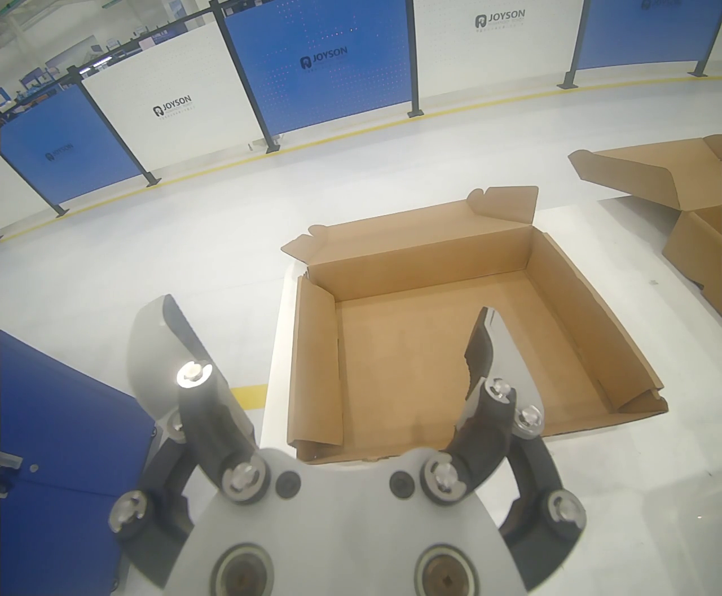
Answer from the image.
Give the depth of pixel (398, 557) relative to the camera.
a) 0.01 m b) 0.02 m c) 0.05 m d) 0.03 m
c
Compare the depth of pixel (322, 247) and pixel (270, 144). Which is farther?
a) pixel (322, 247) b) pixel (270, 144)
b
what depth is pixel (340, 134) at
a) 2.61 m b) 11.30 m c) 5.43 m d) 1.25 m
a
